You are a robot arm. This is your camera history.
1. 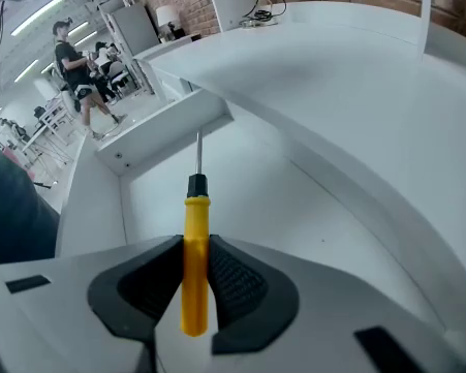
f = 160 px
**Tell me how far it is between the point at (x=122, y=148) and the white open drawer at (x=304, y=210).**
13.3 inches

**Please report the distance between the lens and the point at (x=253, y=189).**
9.2 inches

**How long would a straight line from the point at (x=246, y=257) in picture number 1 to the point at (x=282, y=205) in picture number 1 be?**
5.6 inches

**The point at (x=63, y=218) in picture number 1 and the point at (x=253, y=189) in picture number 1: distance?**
9.7 inches

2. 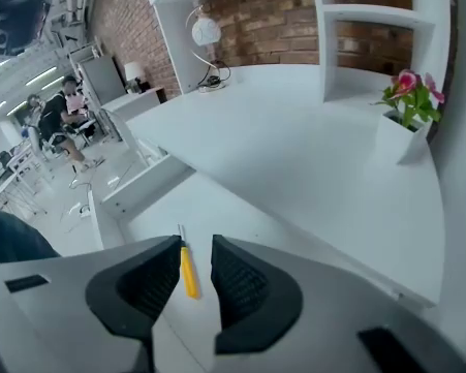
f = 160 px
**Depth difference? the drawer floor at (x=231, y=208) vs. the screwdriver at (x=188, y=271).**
4.1 inches

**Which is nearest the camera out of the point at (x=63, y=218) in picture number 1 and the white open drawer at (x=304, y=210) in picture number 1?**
the point at (x=63, y=218) in picture number 1

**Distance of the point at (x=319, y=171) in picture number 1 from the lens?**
8.0 inches

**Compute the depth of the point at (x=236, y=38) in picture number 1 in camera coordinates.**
13.4 inches

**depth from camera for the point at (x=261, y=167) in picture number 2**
10.6 inches

